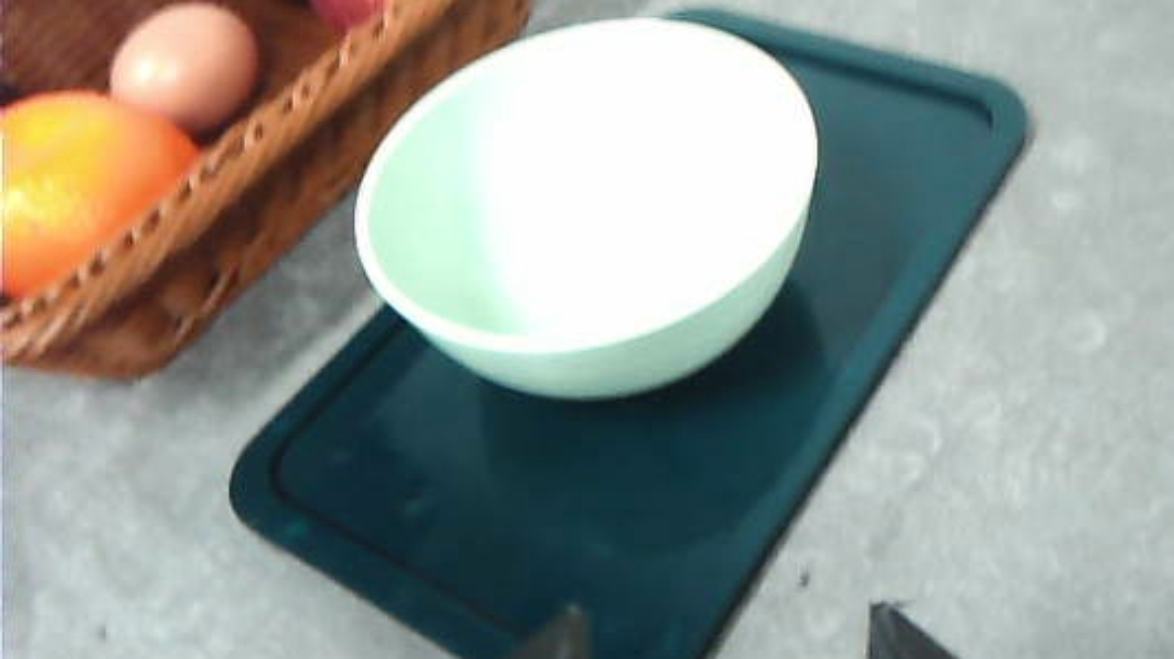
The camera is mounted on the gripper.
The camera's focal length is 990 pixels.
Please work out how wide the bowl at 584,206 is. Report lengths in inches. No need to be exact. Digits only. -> 5
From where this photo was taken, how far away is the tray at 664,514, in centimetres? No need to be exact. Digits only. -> 29
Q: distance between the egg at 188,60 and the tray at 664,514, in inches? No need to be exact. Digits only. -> 10
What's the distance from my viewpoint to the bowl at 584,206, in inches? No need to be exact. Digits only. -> 13
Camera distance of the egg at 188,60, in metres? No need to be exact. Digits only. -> 0.37
